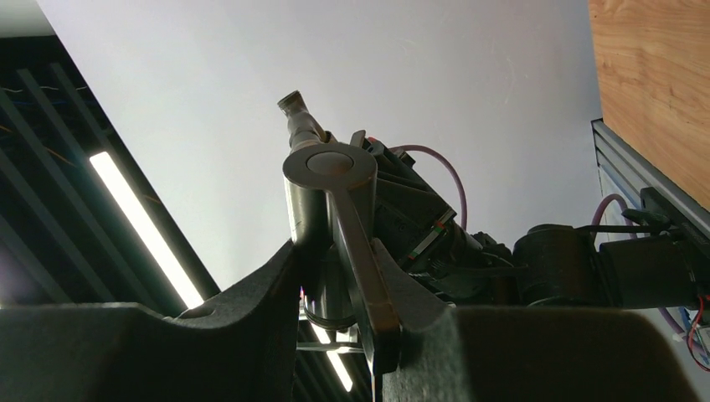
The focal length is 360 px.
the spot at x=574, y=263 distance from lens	0.317 m.
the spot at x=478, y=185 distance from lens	0.656 m.
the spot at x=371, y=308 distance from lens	0.076 m.
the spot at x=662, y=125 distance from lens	0.324 m.
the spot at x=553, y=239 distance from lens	0.331 m.
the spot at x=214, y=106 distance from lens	0.732 m.
